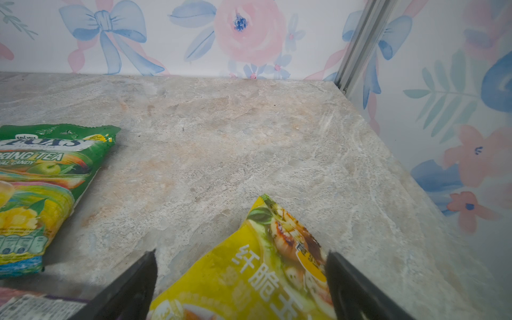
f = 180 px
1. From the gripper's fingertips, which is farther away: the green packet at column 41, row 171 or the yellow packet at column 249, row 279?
The green packet.
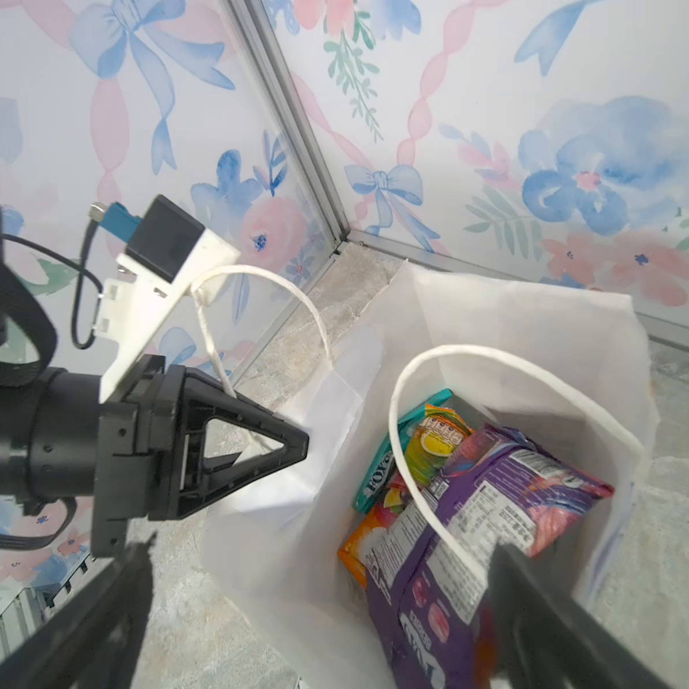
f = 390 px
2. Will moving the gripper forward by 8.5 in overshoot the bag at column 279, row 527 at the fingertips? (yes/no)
Yes.
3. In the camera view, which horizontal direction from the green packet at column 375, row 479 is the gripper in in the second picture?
Left.
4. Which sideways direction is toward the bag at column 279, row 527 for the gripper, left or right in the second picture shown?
Left.
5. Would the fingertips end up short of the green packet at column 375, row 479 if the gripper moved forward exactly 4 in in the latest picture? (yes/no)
Yes.
